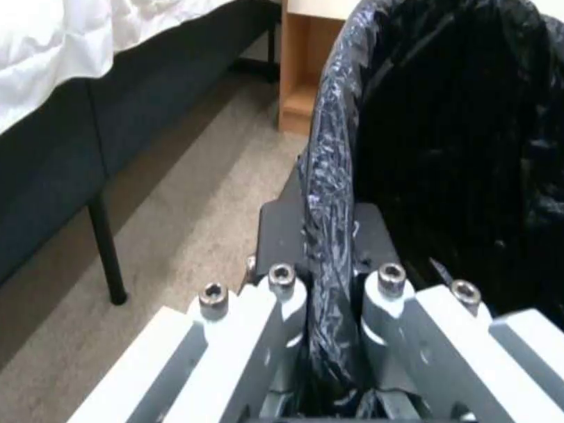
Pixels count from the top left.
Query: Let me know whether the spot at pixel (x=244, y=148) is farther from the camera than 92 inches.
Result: No.
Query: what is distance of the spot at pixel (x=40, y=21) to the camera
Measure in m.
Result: 0.298 metres.
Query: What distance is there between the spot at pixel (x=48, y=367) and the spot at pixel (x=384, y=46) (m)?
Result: 0.612 metres.
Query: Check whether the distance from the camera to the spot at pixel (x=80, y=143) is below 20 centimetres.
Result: No.
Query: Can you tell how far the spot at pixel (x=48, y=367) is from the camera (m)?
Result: 0.535 metres.
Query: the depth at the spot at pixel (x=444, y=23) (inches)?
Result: 6.4 inches.
